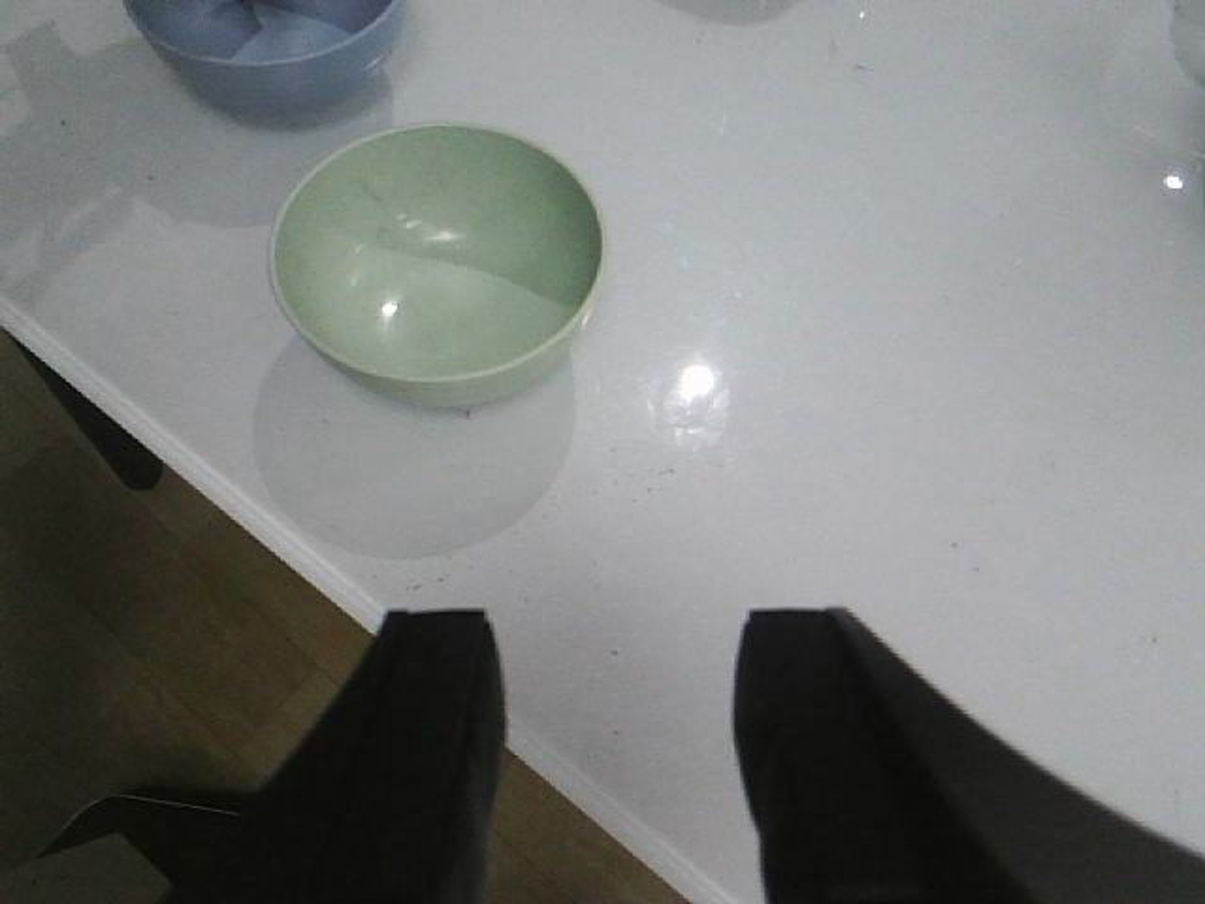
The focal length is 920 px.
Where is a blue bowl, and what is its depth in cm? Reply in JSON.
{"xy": [257, 42], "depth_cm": 50.8}
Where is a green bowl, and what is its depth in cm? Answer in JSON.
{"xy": [437, 249], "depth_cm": 43.2}
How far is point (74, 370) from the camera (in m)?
0.41
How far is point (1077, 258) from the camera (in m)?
0.46
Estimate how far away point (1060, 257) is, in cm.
46.3
